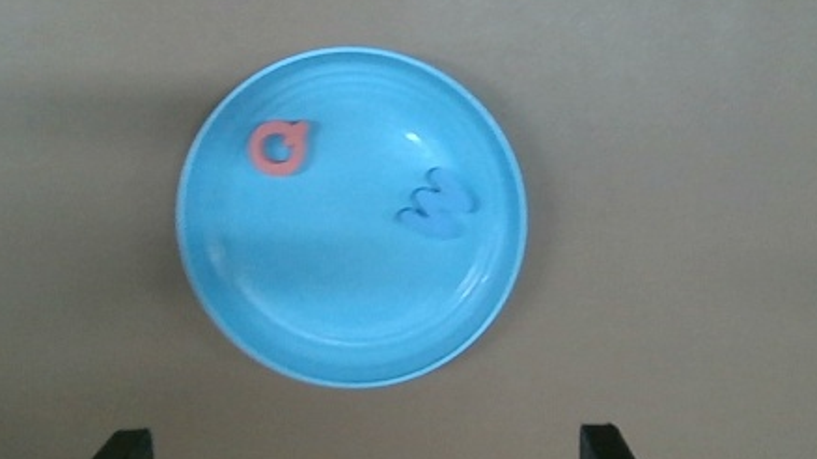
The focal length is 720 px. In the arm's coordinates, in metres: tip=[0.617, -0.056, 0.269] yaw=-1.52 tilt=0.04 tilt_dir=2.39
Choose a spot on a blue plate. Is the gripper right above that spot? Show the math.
Blue plate: pixel (351, 211)
Where the gripper would land: (405, 211)
Offset right in the picture ≈ -0.032 m
Offset up in the picture ≈ 0.000 m
Picture right, in the arm's axes = (cos(yaw), sin(yaw)) = (cos(-1.52), sin(-1.52)) = (0.051, -0.999)
Picture up, in the arm's axes = (-sin(yaw), cos(yaw)) = (0.999, 0.051)
Move = offset right * picture right + offset up * picture up = -0.032 * (0.051, -0.999) + 0.000 * (0.999, 0.051) = (-0.002, 0.032) m
Target = tip + move = (0.617, -0.056) + (-0.002, 0.032) = (0.615, -0.024) m
Distance to move = sqrt((-0.002)^2 + 0.032^2) = 0.032 m
Lined up (within 0.02 m)? 0.032 >= 0.02, so no
